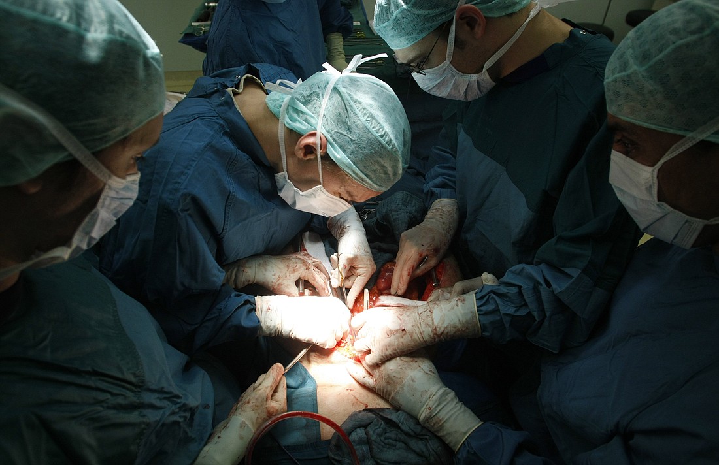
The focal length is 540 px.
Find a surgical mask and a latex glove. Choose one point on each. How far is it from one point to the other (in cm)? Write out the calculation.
Surgical mask: pixel (312, 194), depth ≈ 101.1 cm
Latex glove: pixel (419, 396), depth ≈ 94.7 cm
Gap across the image ≈ 41.1 cm
Depth gap = 101.1 - 94.7 = 6.4 cm
Total distance = √(gap across the image² + depth gap²) = √(41.1² + 6.4²) = 41.6 cm
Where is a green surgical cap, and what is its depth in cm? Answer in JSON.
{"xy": [352, 125], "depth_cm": 90.7}
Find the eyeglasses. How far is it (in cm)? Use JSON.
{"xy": [423, 62], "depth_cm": 102.1}
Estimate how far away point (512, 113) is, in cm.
102.6
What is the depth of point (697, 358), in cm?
72.1
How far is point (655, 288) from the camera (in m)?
0.80
